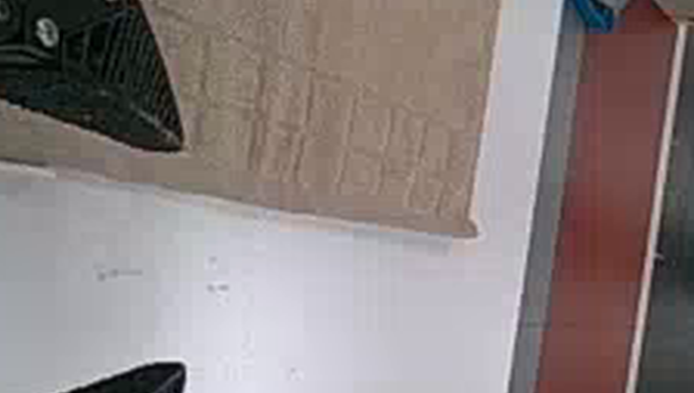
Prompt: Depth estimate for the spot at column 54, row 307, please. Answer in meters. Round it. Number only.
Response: 0.26

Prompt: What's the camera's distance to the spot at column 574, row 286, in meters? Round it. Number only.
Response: 2.31

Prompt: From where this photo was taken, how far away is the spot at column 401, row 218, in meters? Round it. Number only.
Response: 0.39

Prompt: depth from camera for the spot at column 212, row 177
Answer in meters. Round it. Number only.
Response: 0.31

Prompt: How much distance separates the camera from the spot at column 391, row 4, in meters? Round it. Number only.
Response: 0.38

